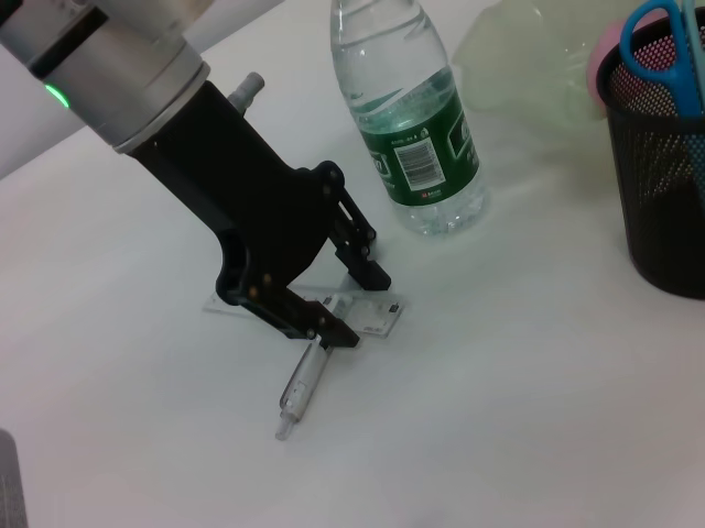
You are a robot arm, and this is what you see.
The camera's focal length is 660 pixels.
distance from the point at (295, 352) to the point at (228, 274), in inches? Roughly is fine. The 3D distance between the point at (295, 352) and the point at (228, 274) comes to 4in.
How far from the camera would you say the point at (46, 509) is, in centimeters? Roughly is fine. The camera is separated from the point at (46, 509) by 37cm.
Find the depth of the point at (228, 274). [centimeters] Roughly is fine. In this image, the depth of the point at (228, 274) is roughly 31cm.
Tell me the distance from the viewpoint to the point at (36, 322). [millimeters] The distance from the camera to the point at (36, 322) is 516mm.
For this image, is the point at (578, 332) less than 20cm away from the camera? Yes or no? No.
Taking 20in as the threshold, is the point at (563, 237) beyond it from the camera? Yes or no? No.
